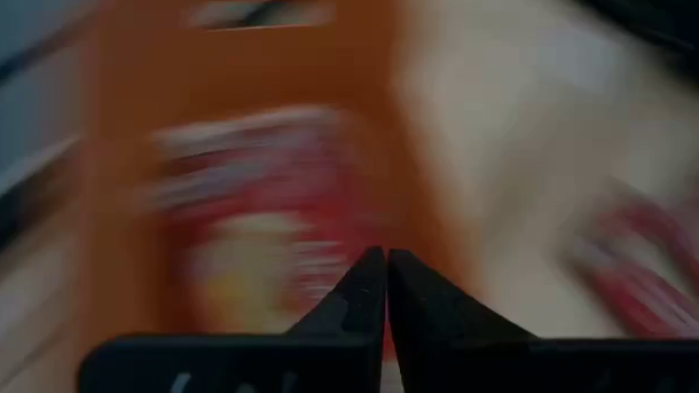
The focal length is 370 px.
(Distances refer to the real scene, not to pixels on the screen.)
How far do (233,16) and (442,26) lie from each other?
23.2 cm

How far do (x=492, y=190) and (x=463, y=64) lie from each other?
0.135m

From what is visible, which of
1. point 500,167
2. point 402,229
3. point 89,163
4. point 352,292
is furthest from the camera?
point 500,167

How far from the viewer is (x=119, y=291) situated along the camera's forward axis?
0.195m

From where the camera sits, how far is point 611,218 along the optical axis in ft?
1.033

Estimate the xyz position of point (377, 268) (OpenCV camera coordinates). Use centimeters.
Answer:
(0.7, 1.7, 8.7)

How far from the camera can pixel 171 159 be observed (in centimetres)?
26.6

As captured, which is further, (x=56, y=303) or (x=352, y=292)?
(x=56, y=303)

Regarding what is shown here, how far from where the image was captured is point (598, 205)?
0.321 meters

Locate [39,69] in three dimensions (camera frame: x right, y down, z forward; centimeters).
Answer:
(-23.9, -9.8, 28.9)

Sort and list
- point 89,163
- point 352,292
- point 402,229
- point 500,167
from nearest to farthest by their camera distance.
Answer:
point 352,292, point 89,163, point 402,229, point 500,167

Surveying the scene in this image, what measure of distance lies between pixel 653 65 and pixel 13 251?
1.948 ft

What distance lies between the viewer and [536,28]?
0.394 m

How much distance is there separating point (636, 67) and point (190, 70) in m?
0.441

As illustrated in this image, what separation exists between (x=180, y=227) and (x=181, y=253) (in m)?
0.018

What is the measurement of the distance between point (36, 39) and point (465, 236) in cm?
37.7

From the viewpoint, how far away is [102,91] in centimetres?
21.3

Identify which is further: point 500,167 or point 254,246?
point 500,167

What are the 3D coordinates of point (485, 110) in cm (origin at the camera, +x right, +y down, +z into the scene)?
(12.9, -8.1, 34.9)

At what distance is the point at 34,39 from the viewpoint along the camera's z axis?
0.298 m

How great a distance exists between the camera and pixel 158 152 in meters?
0.264

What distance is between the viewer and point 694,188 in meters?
0.336

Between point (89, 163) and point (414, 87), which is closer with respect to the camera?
point (89, 163)
